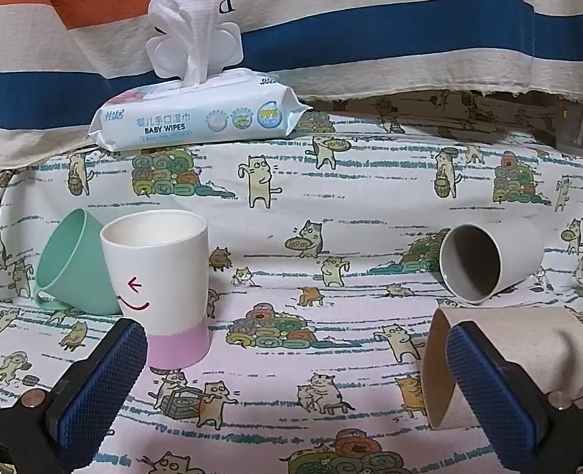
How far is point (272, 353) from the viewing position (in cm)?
27.0

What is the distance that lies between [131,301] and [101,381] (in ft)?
0.498

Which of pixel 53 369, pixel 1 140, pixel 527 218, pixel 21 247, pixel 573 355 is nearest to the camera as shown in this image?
pixel 573 355

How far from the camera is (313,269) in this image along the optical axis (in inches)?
15.32

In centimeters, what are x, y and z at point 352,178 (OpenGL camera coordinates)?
(6.0, 5.7, -34.4)

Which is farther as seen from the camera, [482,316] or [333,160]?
[333,160]

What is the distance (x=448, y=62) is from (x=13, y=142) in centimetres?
48.5

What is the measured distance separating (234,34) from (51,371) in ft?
1.202

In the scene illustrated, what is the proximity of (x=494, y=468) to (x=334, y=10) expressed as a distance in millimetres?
431

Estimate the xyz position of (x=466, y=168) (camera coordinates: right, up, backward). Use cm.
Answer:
(19.0, 7.3, -34.9)

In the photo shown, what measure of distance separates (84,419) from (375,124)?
43.6 cm

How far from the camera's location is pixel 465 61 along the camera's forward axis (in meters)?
0.307

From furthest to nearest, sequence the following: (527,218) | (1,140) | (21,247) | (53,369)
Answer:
(527,218)
(21,247)
(1,140)
(53,369)

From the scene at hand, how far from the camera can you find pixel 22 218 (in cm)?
32.8

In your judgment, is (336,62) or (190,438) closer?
(190,438)

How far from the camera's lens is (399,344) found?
27.8cm

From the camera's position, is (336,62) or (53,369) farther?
(336,62)

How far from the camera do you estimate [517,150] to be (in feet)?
1.175

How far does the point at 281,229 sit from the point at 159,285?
0.160 meters

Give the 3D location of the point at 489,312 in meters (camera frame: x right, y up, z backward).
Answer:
(0.125, -0.049, -0.198)

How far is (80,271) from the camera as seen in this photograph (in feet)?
0.871

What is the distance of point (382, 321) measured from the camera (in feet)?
1.016

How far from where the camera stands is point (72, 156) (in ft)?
1.069
